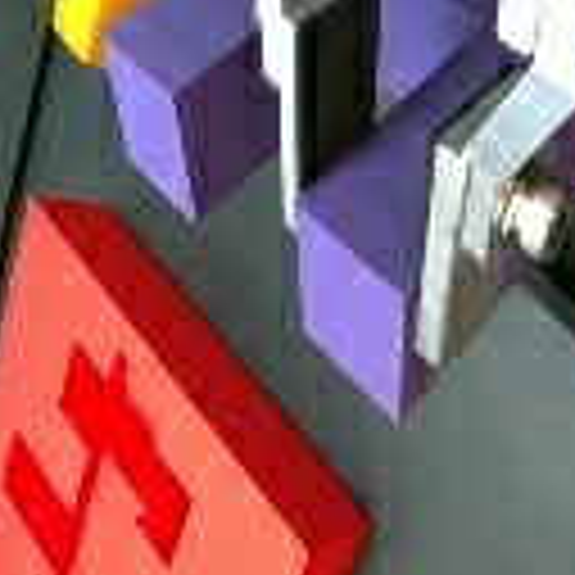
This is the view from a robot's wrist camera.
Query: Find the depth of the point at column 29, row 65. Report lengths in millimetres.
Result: 487 mm
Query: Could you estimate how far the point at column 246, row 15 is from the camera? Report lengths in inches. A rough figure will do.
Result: 8 in
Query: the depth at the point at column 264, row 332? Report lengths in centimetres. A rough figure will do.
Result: 38 cm
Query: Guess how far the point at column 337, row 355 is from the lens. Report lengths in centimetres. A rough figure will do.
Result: 17 cm
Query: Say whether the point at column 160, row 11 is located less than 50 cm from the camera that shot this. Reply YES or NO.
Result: YES
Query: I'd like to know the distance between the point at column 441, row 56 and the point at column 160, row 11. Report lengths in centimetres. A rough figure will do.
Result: 8 cm
